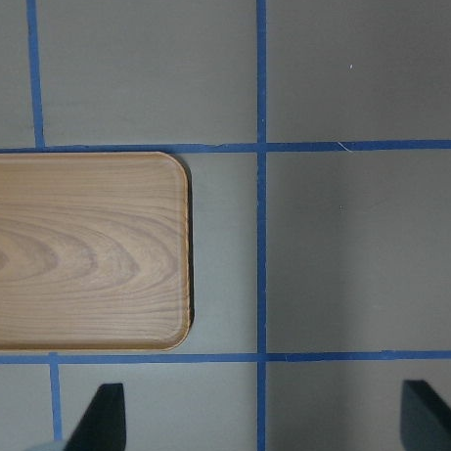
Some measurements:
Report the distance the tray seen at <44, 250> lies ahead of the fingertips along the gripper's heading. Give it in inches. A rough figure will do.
14 in in the pointing direction.

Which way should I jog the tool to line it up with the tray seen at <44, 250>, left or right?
Hmm, left.

